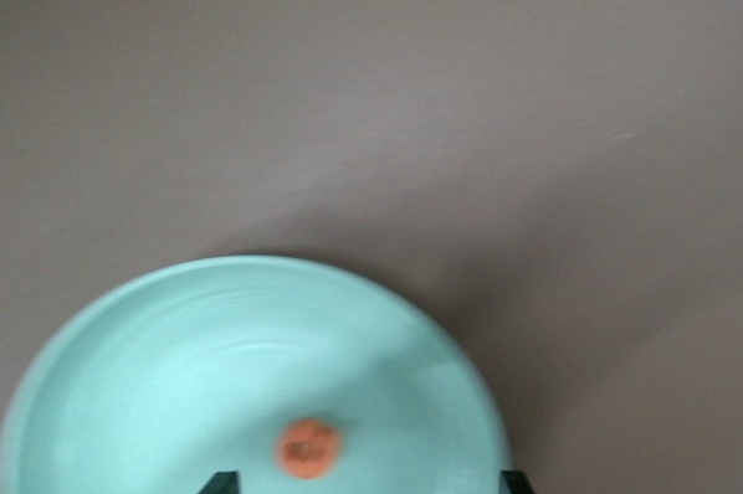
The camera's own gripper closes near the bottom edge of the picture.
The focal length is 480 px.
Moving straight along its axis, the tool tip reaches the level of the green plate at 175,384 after 3.9 cm.
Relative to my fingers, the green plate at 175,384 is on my left.
